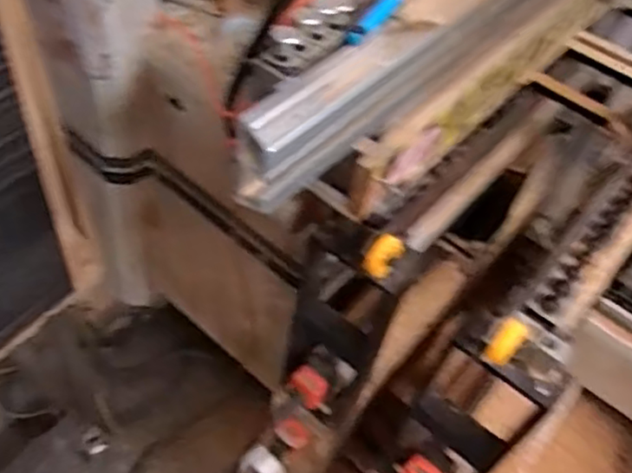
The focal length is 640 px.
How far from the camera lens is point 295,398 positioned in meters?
1.06

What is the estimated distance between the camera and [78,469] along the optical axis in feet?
4.94

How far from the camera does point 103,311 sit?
5.891 ft

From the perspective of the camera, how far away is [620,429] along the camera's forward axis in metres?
1.80

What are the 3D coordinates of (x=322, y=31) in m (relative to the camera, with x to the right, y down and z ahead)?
(0.005, -0.164, 0.507)

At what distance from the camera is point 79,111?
1254 millimetres

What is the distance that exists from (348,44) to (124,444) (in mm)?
1345

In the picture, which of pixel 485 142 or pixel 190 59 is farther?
pixel 190 59

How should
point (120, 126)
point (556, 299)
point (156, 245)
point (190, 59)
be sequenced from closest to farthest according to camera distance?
point (556, 299) < point (190, 59) < point (120, 126) < point (156, 245)

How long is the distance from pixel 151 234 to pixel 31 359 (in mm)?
479

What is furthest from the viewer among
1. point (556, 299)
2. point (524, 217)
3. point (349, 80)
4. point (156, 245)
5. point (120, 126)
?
point (156, 245)

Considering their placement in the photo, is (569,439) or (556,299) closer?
(556,299)

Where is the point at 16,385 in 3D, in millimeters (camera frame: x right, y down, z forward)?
(-787, 389, 1640)

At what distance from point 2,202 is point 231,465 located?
996mm

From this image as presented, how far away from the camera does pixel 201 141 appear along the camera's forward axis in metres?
1.26

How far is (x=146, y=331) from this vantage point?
5.824ft

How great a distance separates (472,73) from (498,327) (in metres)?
0.30

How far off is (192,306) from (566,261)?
115.7cm

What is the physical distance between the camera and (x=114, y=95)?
121.4cm

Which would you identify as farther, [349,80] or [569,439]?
[569,439]

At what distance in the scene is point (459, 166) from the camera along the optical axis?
87.1 cm

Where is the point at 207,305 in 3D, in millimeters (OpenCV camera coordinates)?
(-307, 193, 1786)

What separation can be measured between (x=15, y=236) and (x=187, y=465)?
0.92 meters
